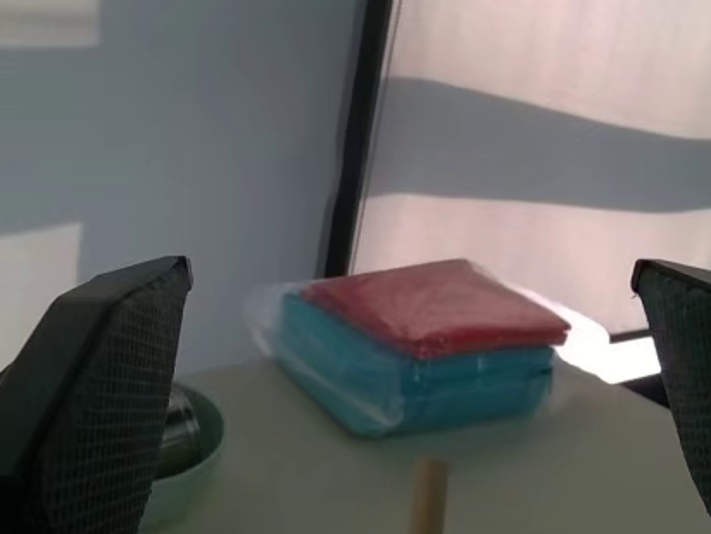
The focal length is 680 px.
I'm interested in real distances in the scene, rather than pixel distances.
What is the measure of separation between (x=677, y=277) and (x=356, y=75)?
3.020 ft

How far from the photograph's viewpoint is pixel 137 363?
0.081 meters

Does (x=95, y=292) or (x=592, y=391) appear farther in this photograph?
(x=592, y=391)

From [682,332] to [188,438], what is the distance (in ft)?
1.402

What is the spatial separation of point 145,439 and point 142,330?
1.4cm

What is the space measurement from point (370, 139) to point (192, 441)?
0.625 meters

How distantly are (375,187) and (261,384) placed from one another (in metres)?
0.504

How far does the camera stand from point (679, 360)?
9.2cm

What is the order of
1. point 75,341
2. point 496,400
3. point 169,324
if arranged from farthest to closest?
point 496,400 > point 169,324 > point 75,341

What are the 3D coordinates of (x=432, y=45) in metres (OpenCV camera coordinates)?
(0.115, -0.333, 1.006)

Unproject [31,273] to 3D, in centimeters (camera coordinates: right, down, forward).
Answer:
(-37.4, 0.8, 78.1)

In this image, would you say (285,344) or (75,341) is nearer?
(75,341)

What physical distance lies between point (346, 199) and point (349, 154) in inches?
2.75

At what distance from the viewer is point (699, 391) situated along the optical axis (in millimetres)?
87

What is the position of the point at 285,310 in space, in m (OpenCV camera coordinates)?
(-0.069, 0.042, 0.680)

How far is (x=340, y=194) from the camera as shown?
3.440 ft

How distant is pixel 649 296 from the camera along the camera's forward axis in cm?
10.3

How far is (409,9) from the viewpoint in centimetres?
95.3

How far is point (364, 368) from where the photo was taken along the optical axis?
57.5cm

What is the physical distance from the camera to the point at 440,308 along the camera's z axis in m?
0.652

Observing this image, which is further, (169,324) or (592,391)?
(592,391)

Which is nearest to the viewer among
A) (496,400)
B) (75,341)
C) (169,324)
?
(75,341)

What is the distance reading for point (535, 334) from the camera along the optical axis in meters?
0.654
